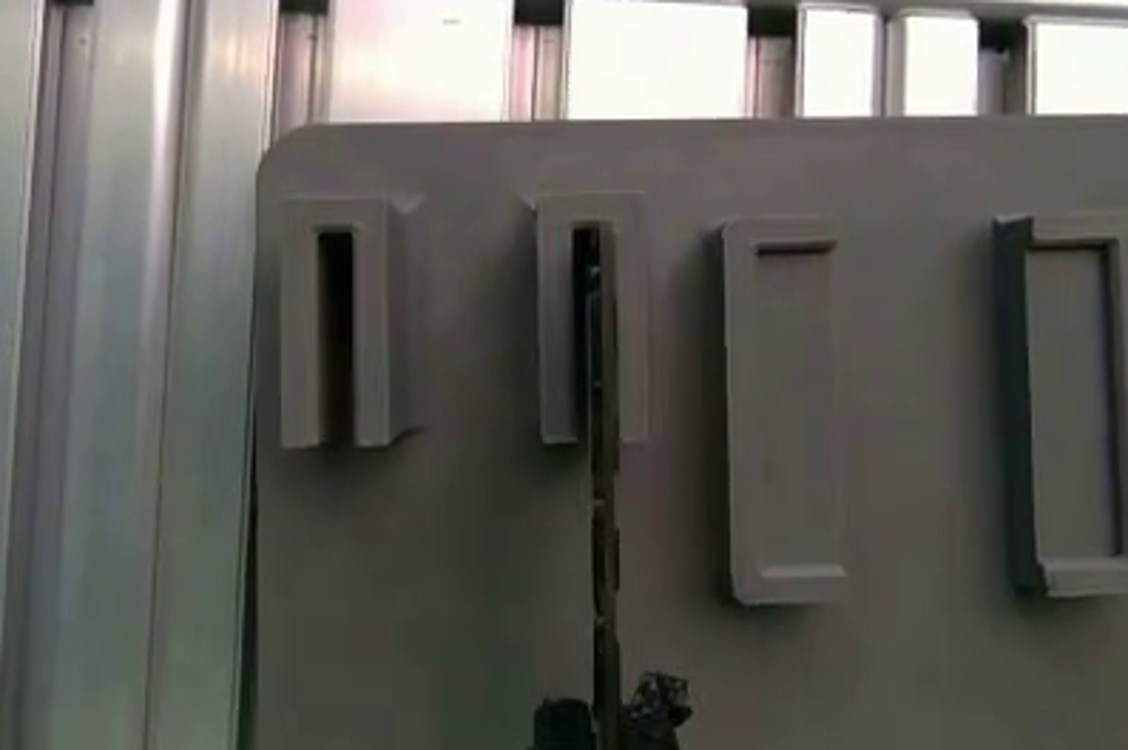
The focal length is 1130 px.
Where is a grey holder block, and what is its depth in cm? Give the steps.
Pixel: (1078, 424)
Edges: (1069, 214), (1084, 594)
Size in the image = √((1084 - 1069)² + (594 - 214)²) = 380 px
Real size ≈ 5.8 cm
Depth = focal length × real size / size in the image = 1130 × 5.8 / 380 = 17.2 cm
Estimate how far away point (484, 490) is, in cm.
17.9
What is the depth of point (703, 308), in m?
0.178
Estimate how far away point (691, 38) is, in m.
0.189
